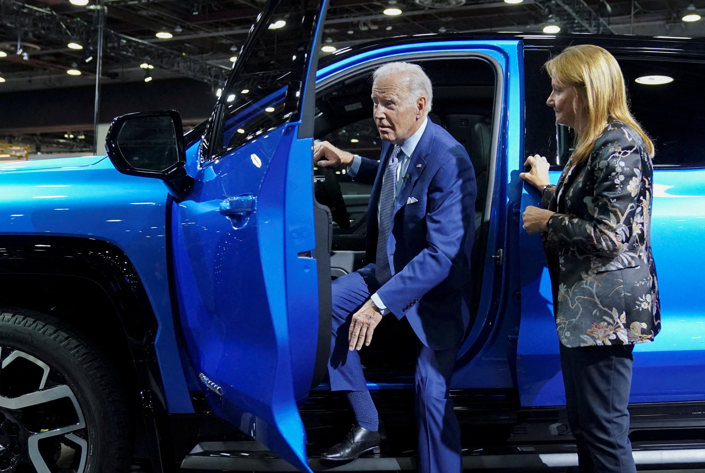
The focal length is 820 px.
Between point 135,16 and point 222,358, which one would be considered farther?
point 135,16

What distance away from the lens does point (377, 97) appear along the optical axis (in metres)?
2.37

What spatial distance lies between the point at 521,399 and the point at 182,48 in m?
14.0

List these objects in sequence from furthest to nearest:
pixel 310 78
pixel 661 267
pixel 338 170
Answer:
pixel 338 170 > pixel 661 267 > pixel 310 78

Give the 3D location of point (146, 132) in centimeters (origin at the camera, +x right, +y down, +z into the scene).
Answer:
(-57, -29, 234)

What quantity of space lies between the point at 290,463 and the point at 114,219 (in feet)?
2.76

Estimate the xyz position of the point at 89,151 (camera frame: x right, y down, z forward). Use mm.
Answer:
(-2843, -916, 9170)

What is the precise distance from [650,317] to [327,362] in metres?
0.82

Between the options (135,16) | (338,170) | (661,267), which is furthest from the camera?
(135,16)

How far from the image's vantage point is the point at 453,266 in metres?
2.28

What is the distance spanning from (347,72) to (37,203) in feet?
3.12

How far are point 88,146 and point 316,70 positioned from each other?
16.8 metres

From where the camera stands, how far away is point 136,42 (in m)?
13.8

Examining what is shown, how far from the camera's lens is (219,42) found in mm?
15374

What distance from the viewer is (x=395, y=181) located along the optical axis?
2.43m

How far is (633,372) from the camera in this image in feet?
7.63

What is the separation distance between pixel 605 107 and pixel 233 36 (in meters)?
13.5

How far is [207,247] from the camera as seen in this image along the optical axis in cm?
213

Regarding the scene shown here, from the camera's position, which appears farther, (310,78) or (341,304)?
(341,304)

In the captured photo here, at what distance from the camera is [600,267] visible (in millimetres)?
2003

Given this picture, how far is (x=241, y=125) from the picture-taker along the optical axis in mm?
2200

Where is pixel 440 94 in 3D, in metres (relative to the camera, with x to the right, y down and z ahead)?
(0.33, -0.53, 3.04)

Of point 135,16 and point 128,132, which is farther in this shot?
point 135,16
